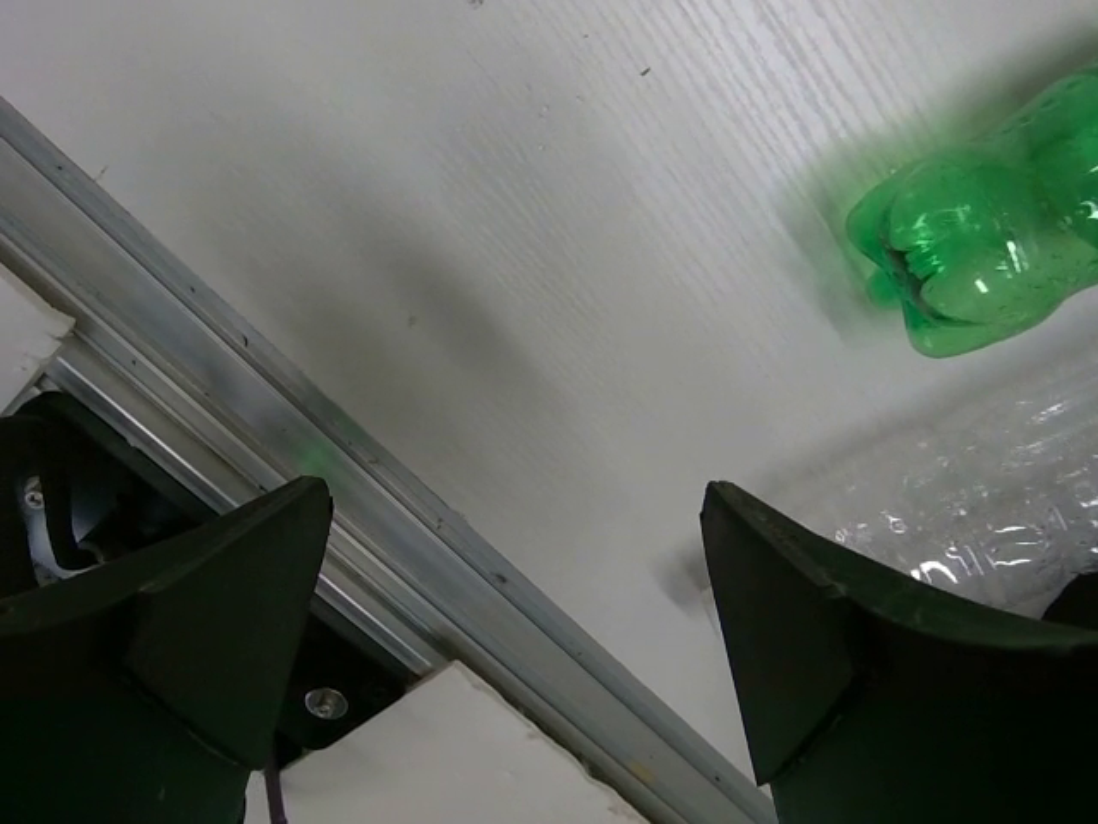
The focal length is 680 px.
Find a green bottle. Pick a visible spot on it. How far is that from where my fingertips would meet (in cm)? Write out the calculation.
Where the fingertips would meet: at (511, 494), depth ~ 14.9 cm
Green bottle: at (978, 236), depth ~ 18.7 cm
Forward = object depth - fingertip depth = 18.7 - 14.9 = 3.8 cm
Right of the fingertips ~ 13.0 cm
Down from the fingertips ~ -6.8 cm
Distance = sqrt(forward**2 + right**2 + down**2) = sqrt(3.8**2 + 13.0**2 + (-6.8)**2) = 15.2 cm
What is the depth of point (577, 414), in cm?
26.3
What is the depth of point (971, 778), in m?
0.062
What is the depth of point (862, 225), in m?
0.212
